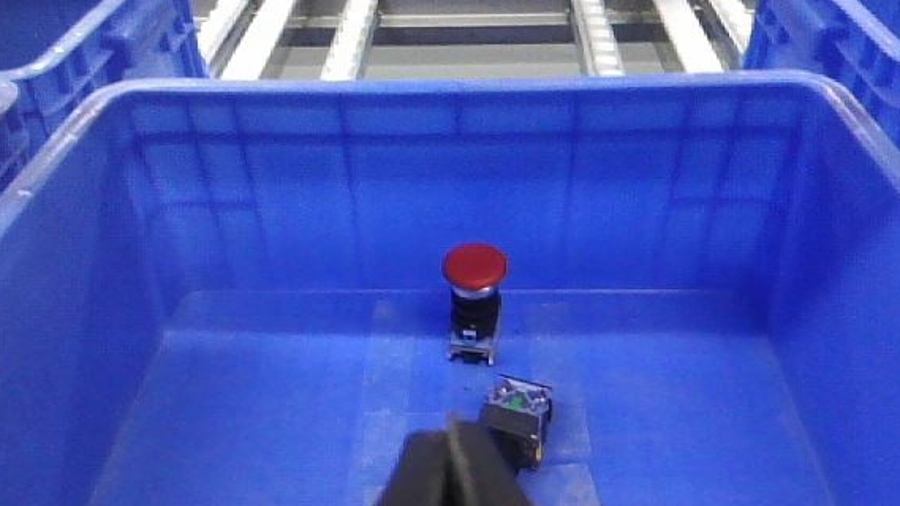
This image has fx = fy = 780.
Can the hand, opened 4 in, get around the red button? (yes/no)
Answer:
yes
